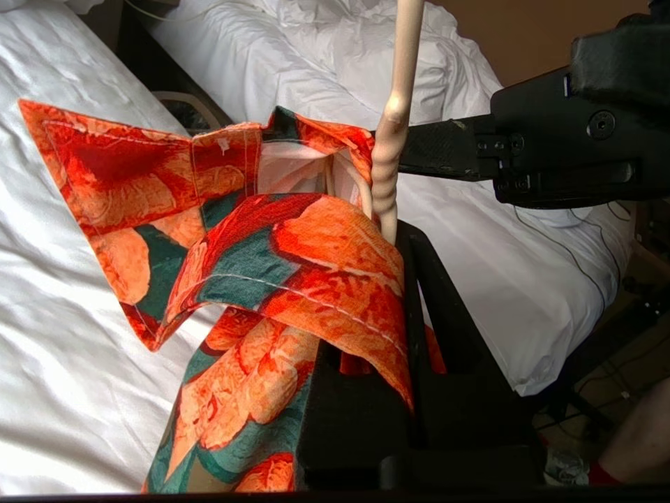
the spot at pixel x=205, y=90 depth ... 59.4 inches
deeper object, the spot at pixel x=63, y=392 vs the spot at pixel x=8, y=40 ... the spot at pixel x=8, y=40
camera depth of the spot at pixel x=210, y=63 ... 58.0 inches
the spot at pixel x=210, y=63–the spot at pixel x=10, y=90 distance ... 35.2 inches
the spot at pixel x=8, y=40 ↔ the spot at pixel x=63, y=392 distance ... 26.3 inches
